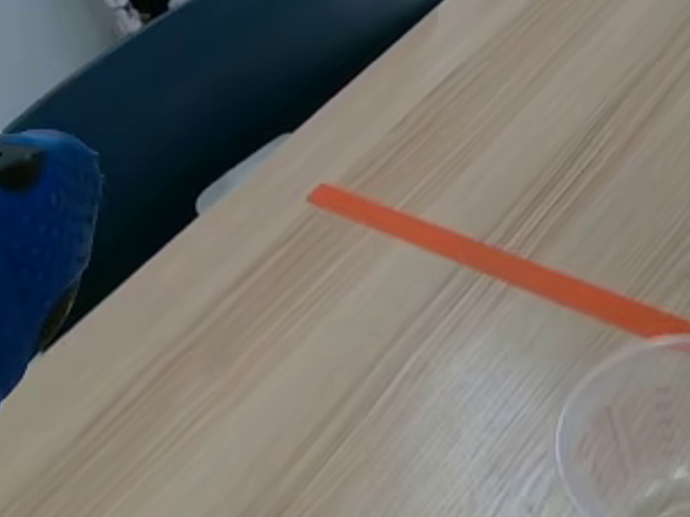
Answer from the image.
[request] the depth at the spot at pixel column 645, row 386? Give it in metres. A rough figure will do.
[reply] I'd estimate 0.34 m.
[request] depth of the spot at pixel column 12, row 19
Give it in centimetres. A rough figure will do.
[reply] That's 201 cm.
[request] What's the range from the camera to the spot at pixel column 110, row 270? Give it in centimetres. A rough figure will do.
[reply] It's roughly 67 cm from the lens.
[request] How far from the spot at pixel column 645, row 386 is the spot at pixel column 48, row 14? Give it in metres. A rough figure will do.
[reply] 2.05 m or so.
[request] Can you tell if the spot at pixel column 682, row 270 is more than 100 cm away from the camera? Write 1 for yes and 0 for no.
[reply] 0
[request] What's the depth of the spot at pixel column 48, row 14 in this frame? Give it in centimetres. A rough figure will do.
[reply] Its depth is about 211 cm.
